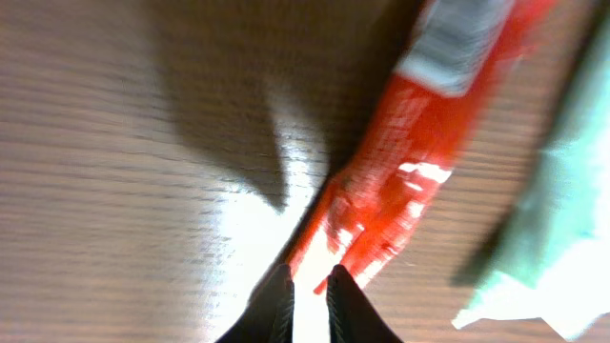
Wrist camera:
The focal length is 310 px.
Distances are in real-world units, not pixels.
- Work out how far pixel (91,184) is from pixel (363,299).
- 8.6 centimeters
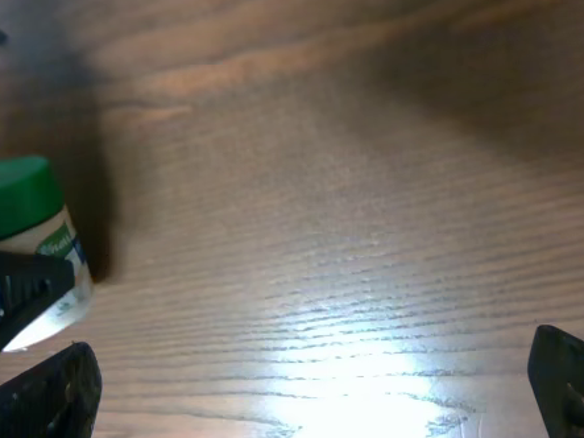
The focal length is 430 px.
- Work out how far pixel (430,213) is from pixel (546,50).
- 8.8 centimeters
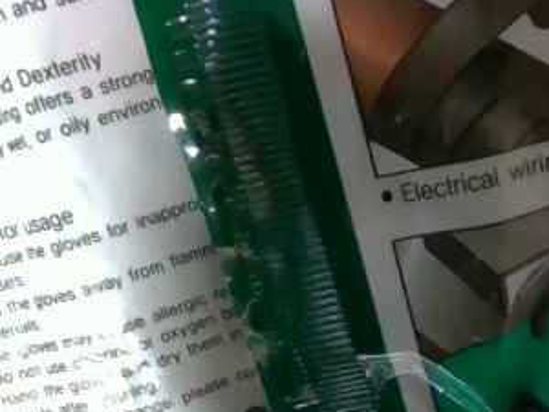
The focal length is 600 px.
- Work out how far pixel (302,141) is from pixel (480,182).
- 2.4 centimeters
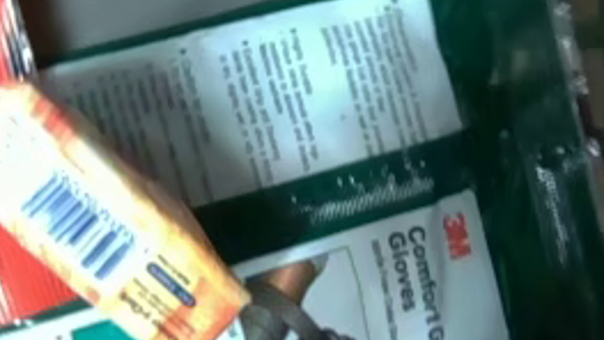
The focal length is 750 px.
- Work out how far pixel (556,155) is from pixel (274,113).
- 9.4 centimeters
